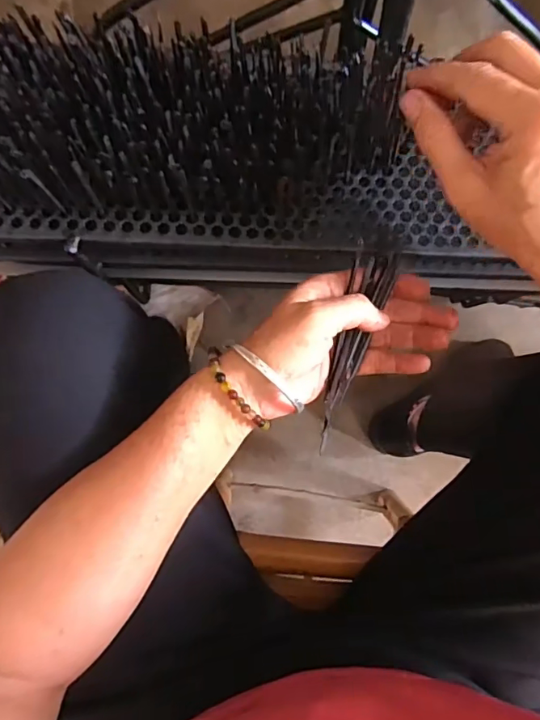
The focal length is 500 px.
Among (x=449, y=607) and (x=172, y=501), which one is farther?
(x=449, y=607)

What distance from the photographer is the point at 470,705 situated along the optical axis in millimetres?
244

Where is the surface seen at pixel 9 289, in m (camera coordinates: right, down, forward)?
(-0.163, -0.043, 0.343)

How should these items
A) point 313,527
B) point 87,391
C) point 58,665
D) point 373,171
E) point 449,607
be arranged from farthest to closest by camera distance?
point 313,527
point 449,607
point 373,171
point 87,391
point 58,665

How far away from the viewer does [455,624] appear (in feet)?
1.286

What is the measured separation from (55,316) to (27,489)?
110 millimetres

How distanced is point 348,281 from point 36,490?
23.4 cm

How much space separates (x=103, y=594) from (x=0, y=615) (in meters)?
0.048

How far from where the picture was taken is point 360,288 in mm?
327

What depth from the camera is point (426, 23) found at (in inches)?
32.62

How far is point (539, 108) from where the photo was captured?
22.2 cm

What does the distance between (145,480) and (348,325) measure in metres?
0.148

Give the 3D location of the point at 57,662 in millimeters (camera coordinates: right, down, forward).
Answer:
(-112, 165, 277)

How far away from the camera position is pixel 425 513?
442 millimetres

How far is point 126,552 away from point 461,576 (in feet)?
0.920

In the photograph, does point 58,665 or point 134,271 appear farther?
point 134,271

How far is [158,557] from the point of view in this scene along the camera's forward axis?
1.012ft

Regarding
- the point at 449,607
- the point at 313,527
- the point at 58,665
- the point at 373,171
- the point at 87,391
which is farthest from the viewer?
the point at 313,527

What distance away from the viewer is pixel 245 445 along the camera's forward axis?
2.591 feet

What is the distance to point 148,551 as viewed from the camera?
296mm

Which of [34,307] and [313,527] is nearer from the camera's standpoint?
[34,307]

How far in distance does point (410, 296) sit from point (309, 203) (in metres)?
0.096

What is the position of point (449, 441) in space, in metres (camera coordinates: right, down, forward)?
(0.303, 0.138, 0.799)
